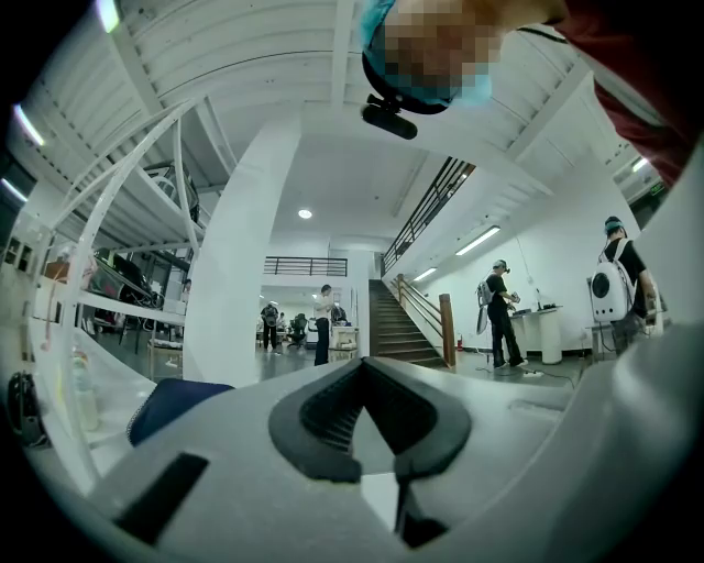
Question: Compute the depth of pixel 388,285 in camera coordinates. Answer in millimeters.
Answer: Depth: 5733 mm.

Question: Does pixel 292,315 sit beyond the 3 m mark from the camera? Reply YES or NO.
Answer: YES

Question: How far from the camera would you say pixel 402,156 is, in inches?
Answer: Approximately 161.6 in.

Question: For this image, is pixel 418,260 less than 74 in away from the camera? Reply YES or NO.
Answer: NO

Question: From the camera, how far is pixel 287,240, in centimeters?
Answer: 635.9 cm.

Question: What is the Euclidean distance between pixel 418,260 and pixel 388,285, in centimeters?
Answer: About 180.8 cm apart.

